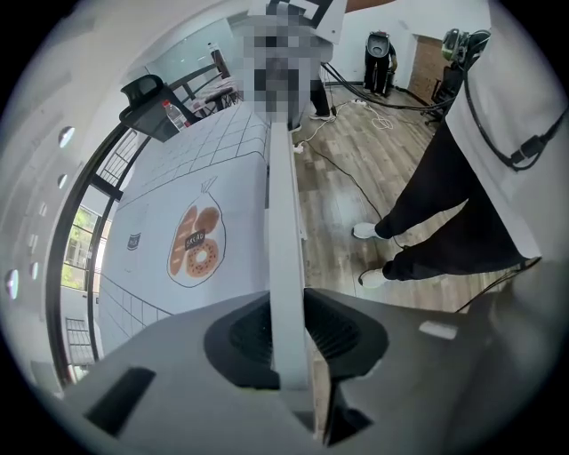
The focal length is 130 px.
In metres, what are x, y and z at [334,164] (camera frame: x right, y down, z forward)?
(0.434, -0.568, 1.150)

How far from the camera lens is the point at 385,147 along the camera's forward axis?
44.64 inches

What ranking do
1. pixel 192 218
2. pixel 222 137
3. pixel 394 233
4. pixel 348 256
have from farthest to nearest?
pixel 348 256
pixel 394 233
pixel 222 137
pixel 192 218

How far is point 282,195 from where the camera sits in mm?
106

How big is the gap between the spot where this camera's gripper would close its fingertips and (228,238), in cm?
12.9

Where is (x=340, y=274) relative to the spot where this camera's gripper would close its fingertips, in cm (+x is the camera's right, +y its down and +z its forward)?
(33.4, 26.4, 71.2)

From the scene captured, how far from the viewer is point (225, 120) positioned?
35.9 cm

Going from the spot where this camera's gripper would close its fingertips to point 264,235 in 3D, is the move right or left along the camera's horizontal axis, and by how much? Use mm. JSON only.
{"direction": "left", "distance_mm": 42}

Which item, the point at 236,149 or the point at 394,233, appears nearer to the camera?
the point at 236,149

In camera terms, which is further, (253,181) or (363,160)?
(363,160)

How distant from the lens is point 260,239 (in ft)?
0.614

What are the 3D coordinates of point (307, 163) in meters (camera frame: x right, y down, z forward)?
(0.184, -0.593, 1.211)

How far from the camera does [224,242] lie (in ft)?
0.613

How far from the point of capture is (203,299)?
159mm

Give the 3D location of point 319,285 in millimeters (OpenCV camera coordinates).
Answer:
(207, 392, 823)

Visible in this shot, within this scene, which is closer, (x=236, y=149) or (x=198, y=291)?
(x=198, y=291)

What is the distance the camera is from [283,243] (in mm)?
93

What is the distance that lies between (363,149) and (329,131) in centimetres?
46.7

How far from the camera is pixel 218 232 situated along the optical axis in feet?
0.641

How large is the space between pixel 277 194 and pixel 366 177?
4.040 ft

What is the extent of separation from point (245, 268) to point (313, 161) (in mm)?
1278

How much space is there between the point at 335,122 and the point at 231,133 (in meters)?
1.720

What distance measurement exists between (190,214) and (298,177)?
107.0 centimetres

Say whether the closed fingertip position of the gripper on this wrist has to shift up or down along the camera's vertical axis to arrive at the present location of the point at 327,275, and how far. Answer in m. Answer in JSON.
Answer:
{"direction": "down", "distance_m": 0.271}

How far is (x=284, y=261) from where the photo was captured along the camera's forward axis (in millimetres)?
88

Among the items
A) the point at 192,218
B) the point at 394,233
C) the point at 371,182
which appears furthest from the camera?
the point at 371,182

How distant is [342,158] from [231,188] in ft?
4.156
